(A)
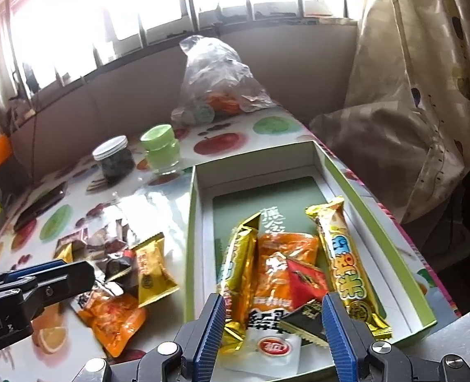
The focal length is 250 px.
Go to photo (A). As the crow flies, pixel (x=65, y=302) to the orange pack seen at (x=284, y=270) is 243 millimetres.
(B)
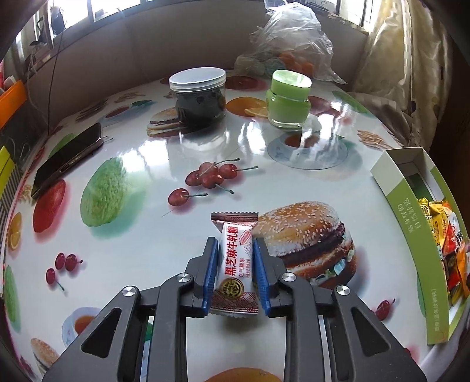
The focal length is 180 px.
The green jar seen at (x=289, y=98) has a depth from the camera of 175 millimetres.
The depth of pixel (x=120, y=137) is 206 millimetres.
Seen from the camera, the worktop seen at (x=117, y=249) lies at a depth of 124 millimetres.
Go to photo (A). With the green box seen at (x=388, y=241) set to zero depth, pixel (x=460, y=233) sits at 319 millimetres.
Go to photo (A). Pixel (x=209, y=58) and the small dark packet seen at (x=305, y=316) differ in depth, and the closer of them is the small dark packet seen at (x=305, y=316).
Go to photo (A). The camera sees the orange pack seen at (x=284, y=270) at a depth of 183 millimetres.
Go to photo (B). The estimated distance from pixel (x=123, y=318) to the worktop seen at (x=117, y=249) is 93 millimetres.
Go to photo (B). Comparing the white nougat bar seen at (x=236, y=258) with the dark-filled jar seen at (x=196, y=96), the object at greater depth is the dark-filled jar.
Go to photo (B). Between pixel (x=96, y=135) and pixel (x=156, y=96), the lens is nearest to pixel (x=96, y=135).
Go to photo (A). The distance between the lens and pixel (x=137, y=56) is 579 millimetres.
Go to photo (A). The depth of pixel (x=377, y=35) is 511 millimetres.
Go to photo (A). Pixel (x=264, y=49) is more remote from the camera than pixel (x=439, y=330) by 486 millimetres.
